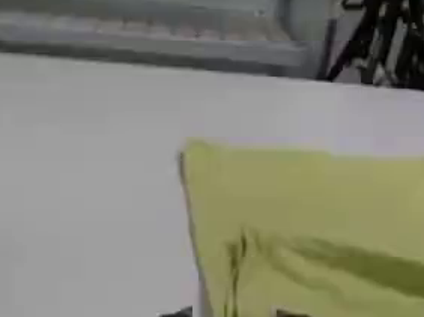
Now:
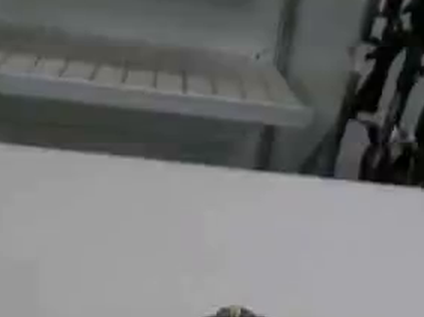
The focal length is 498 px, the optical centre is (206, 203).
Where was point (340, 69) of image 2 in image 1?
[324, 18]
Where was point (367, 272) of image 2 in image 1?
[313, 122]
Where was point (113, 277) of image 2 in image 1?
[151, 118]
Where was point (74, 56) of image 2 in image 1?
[106, 16]
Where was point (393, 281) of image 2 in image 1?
[329, 126]
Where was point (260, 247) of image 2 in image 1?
[244, 109]
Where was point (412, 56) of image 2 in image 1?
[393, 3]
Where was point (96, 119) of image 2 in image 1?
hidden
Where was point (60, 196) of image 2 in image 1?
[114, 85]
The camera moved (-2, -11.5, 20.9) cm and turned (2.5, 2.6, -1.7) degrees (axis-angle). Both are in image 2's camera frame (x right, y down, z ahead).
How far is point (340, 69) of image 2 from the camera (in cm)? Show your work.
Same point in image 1: (324, 18)
Lens distortion: small
Without the rotation = (324, 18) rotated by (-2.5, -2.6, 1.7) degrees = (304, 47)
Shift in x = 304 - 340 = -36 px
Pixels from centre = 304 - 206 = 98 px
Depth = (focal length · move right - pixels from centre · move ahead) / shift = (498 · (-2) - 98 · 20.9) / (-36) = (-996 - 2048.2) / (-36) = -3044.2 / (-36) = 84.6 cm
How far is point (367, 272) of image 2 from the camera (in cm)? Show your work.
Same point in image 1: (313, 122)
Lens distortion: small
Without the rotation = (313, 122) rotated by (-2.5, -2.6, 1.7) degrees = (291, 148)
Shift in y = 148 - 272 = -124 px
Pixels from centre = 148 - 203 = -55 px
Depth = (focal length · move down - pixels from centre · move ahead) / shift = (498 · (-11.5) - (-55) · 20.9) / (-124) = (-5727 - (-1149.5)) / (-124) = -4577.5 / (-124) = 36.9 cm
